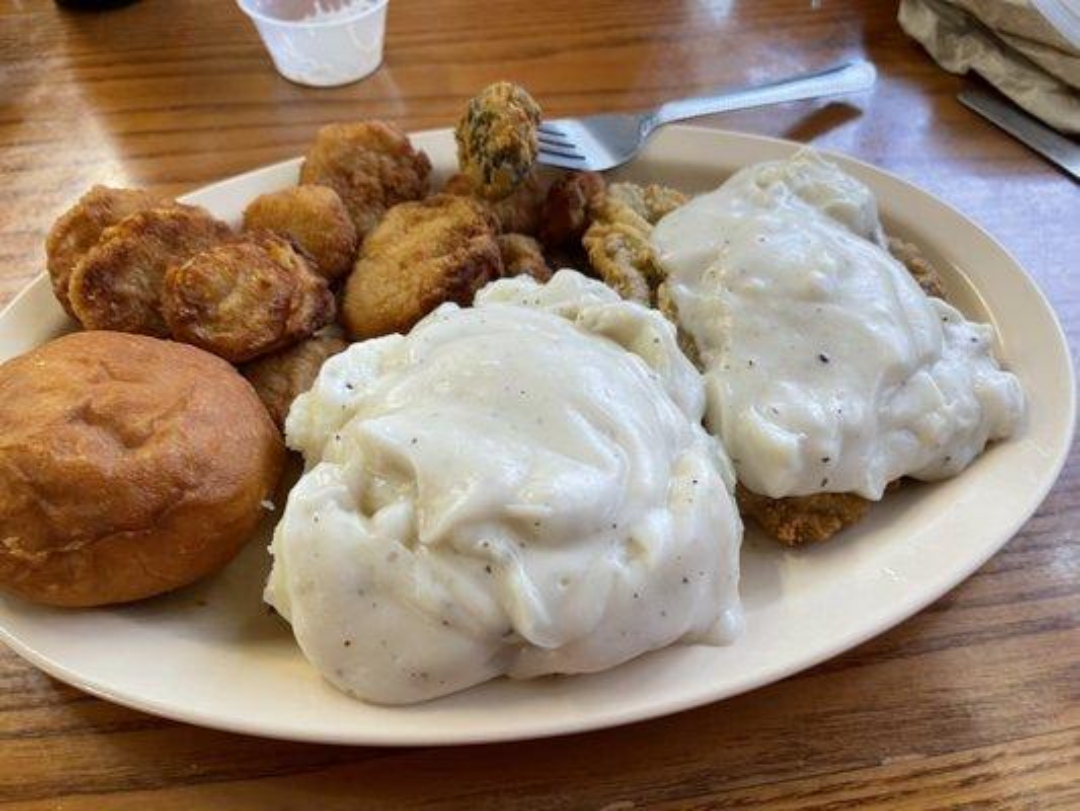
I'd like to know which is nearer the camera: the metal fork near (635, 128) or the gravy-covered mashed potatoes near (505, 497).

The gravy-covered mashed potatoes.

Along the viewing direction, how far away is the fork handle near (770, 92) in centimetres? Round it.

Roughly 65 cm.

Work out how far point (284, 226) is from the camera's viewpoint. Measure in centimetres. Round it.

Roughly 54 cm.

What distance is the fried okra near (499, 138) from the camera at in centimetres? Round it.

Roughly 54 cm.

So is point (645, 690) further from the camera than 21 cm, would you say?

Yep.

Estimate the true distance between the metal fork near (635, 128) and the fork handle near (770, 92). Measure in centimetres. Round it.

Roughly 8 cm.

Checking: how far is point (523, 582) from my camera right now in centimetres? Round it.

Roughly 41 cm.

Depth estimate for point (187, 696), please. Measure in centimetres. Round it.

Roughly 42 cm.

